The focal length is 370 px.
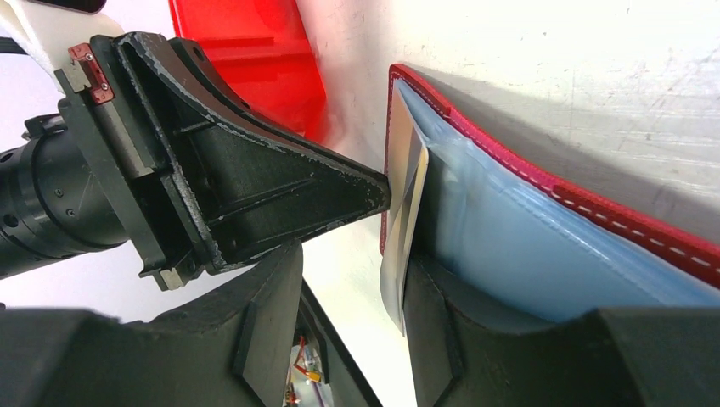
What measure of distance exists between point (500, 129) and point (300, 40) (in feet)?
0.573

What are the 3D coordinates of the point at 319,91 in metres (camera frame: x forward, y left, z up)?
(0.241, 0.025, 0.073)

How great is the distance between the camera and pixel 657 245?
65mm

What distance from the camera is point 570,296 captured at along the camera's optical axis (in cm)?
7.9

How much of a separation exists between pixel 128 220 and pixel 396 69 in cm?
12.2

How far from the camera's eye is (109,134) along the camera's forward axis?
0.446 ft

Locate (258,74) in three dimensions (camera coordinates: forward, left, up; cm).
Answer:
(22.5, 6.0, 7.9)

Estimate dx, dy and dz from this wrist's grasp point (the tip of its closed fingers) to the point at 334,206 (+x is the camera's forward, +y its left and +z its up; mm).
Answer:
(18, 7, 17)

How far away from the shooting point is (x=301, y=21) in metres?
0.252

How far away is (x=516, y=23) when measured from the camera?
3.82 inches

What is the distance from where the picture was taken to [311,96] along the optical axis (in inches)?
9.34

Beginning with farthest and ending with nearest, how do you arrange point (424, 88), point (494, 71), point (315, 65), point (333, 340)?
point (333, 340), point (315, 65), point (424, 88), point (494, 71)

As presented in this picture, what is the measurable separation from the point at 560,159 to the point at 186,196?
13.4 cm

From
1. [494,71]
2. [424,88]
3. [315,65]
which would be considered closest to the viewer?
[494,71]

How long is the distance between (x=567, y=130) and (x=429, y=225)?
5.4 cm

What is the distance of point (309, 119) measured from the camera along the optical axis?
0.808 ft

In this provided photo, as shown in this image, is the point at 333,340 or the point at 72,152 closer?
the point at 72,152

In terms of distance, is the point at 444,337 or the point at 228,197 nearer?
the point at 444,337

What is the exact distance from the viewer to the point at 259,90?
0.732 ft

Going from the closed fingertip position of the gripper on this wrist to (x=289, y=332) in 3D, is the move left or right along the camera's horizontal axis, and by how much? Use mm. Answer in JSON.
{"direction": "left", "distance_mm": 18}

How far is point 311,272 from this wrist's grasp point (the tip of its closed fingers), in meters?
0.288

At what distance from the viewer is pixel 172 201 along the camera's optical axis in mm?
150

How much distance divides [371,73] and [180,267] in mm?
122

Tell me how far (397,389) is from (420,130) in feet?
0.627

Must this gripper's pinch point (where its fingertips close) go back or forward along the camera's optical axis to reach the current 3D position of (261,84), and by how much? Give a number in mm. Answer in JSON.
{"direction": "forward", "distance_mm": 75}

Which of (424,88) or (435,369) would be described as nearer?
(435,369)

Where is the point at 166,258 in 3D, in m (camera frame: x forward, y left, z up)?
(0.147, 0.076, -0.022)
